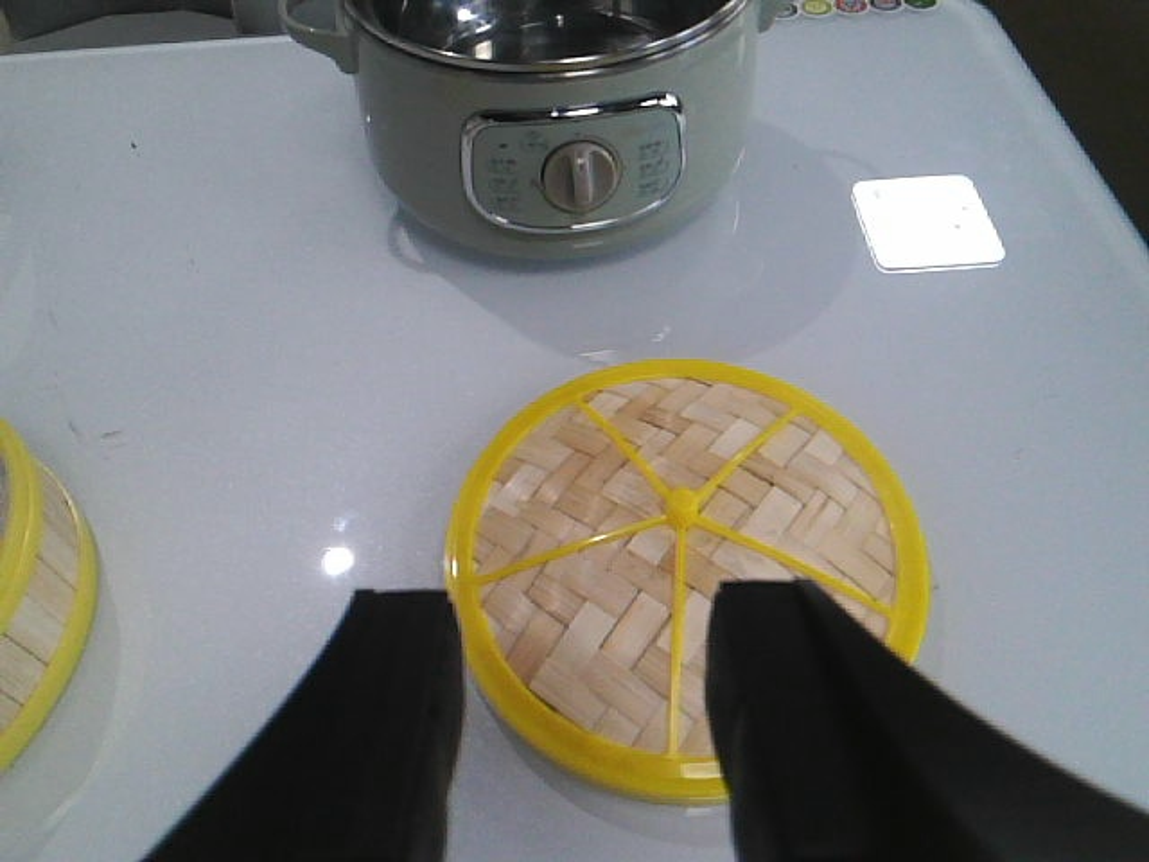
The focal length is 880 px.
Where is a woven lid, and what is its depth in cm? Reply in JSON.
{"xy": [652, 483], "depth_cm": 40.9}
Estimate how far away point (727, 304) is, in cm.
53.3
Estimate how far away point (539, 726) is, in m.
0.365
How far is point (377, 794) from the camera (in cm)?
7.5
